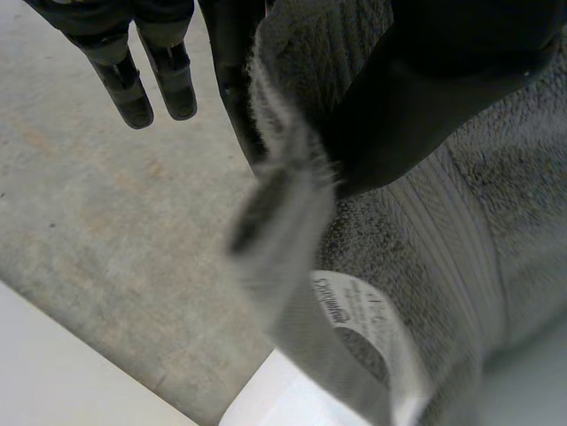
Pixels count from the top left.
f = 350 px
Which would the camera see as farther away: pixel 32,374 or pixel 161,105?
pixel 161,105
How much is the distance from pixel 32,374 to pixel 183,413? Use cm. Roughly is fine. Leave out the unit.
28
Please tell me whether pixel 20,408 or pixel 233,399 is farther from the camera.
pixel 233,399
